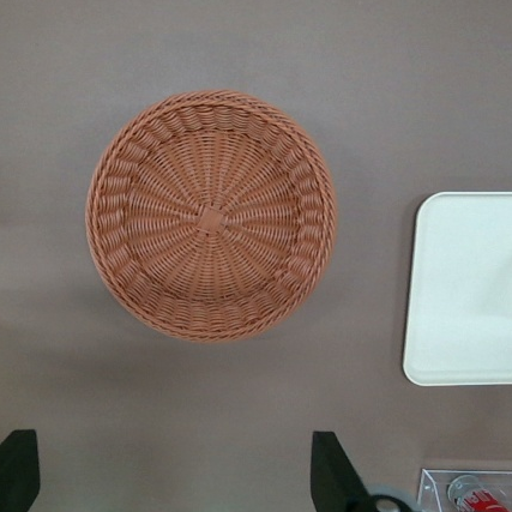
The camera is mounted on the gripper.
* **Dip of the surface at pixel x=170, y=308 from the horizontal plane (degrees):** 47
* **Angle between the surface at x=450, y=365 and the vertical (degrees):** 90
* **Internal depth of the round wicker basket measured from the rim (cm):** 4.6
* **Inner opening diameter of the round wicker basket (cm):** 27.6
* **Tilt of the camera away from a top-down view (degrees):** 11
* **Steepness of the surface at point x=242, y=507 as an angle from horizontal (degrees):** 0
